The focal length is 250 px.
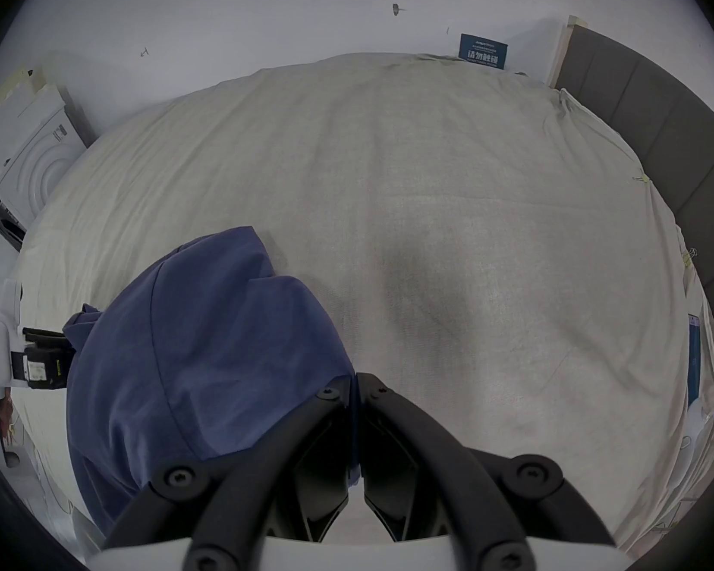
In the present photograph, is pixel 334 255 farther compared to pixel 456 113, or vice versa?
pixel 456 113

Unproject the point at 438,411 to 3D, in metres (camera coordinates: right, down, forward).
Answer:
(0.058, 0.090, 0.155)

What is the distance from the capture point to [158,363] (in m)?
0.156

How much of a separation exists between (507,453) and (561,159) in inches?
15.81

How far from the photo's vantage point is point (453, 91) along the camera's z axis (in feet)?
1.190

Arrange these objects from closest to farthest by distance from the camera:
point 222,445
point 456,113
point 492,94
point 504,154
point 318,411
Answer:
1. point 318,411
2. point 222,445
3. point 504,154
4. point 456,113
5. point 492,94

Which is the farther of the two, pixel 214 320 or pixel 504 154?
pixel 504 154

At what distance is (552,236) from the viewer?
0.674ft

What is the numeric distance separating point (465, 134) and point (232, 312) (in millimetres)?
363

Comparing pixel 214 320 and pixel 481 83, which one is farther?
pixel 481 83

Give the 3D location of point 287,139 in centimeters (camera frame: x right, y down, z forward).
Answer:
(-9.8, -20.3, 29.4)

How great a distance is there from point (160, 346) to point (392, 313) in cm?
19.5

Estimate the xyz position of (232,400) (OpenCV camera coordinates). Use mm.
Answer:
(-92, 86, 155)

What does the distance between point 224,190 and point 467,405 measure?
0.329 m

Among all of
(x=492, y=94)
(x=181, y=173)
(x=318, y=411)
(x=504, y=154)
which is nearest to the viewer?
(x=318, y=411)

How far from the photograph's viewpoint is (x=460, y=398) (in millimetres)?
157

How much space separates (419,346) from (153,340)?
0.218 metres

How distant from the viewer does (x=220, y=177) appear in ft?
0.881

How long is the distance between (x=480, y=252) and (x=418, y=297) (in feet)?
0.247

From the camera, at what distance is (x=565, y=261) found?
192mm

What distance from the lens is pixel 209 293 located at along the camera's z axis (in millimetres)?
177

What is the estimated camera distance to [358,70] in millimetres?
443

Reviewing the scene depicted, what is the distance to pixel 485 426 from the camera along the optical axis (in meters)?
0.146
